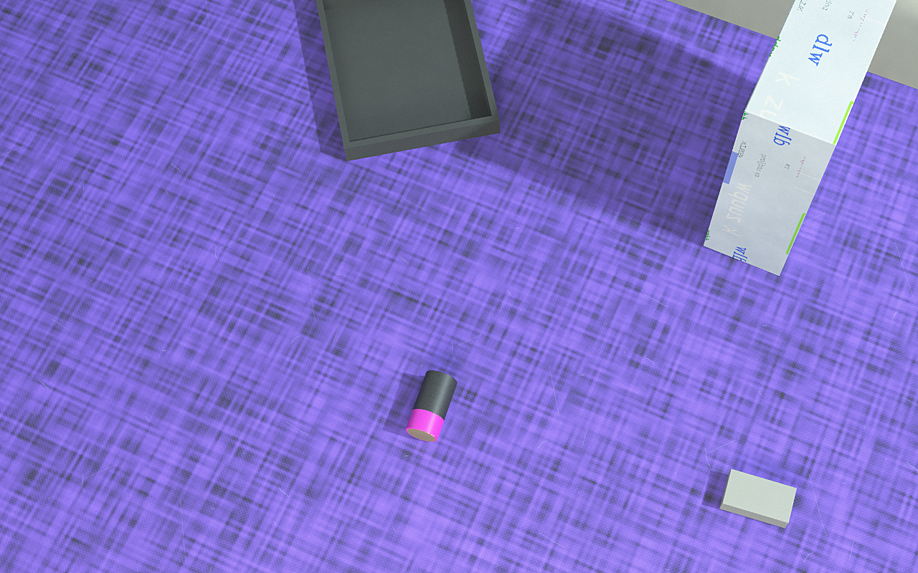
Query: Pick the farther one: the box near <793, 127> or the spot at <666, 235>.
a. the spot at <666, 235> b. the box near <793, 127>
Result: a
Query: What is the distance between the battery near <431, 406> and the box near <793, 127>, measured point to point?
a. 7.2 in b. 13.6 in
Result: b
Query: What depth does the camera see the block near <758, 498> at?
a. 42.4 in b. 64.8 in
Result: a
Query: What's the straight distance from the spot at <753, 216> over to the spot at <480, 100>?
a. 51.4 in b. 10.7 in c. 23.4 in
Result: b
Query: Checking: how far is the battery near <431, 406> from my camera right now?
a. 21.7 in b. 43.4 in c. 10.8 in
Result: b
